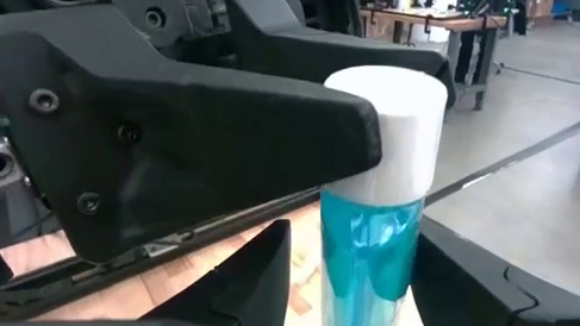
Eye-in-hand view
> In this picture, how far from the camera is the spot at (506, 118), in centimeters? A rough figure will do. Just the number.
345
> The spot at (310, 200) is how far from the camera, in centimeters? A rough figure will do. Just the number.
72
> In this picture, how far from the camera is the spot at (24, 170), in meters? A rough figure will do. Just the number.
0.09
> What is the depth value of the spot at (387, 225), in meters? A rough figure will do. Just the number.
0.07
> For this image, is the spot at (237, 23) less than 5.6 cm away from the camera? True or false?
false
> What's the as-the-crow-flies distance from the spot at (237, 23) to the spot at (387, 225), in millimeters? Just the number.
78
